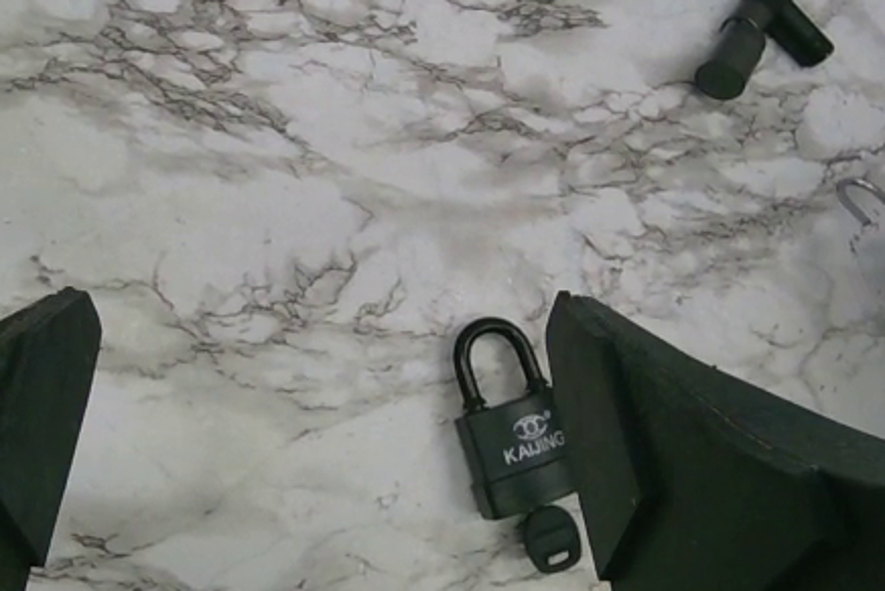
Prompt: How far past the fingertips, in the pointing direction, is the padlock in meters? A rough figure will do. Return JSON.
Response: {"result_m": 0.07}

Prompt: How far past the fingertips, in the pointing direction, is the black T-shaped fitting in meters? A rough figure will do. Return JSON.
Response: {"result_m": 0.32}

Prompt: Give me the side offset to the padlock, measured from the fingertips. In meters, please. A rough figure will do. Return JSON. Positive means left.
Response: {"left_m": -0.08}

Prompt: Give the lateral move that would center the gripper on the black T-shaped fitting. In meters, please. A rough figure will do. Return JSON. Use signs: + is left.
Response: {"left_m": -0.25}

